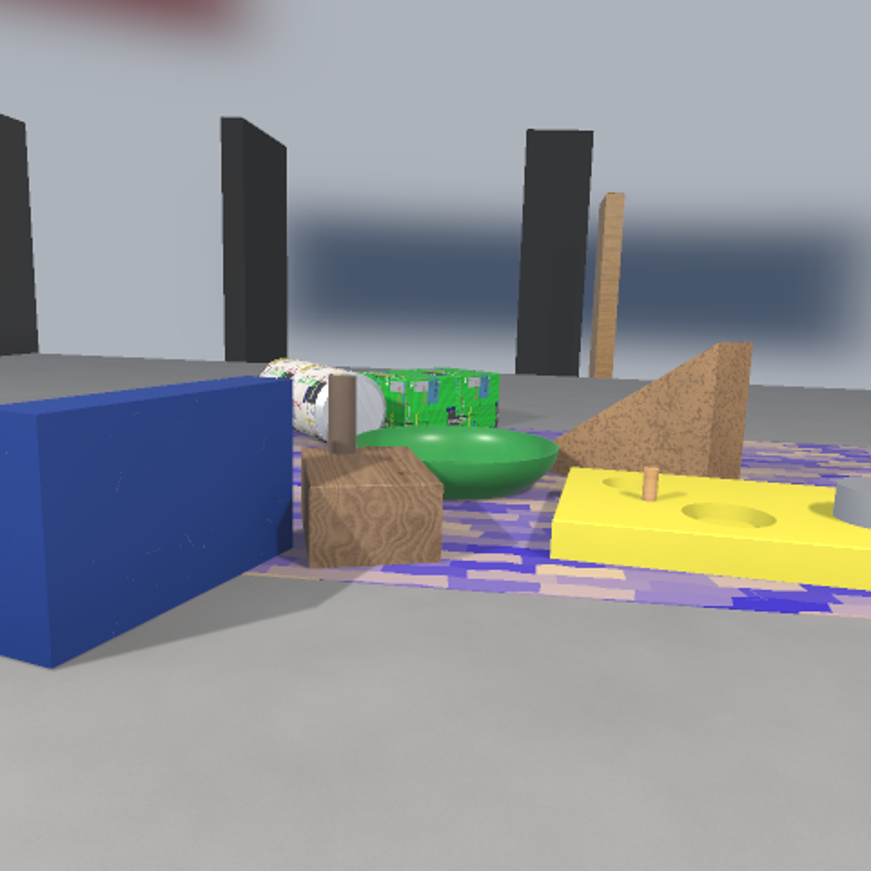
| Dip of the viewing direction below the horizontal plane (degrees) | 10° |
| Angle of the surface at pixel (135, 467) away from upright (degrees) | 0° |
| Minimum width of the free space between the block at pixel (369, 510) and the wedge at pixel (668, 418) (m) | 0.127m |
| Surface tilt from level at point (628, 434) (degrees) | 90° |
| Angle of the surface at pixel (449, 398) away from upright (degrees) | 0° |
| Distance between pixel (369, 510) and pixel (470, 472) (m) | 0.096m |
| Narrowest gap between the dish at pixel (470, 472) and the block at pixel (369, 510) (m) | 0.008m |
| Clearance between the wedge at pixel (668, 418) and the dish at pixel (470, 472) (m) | 0.010m |
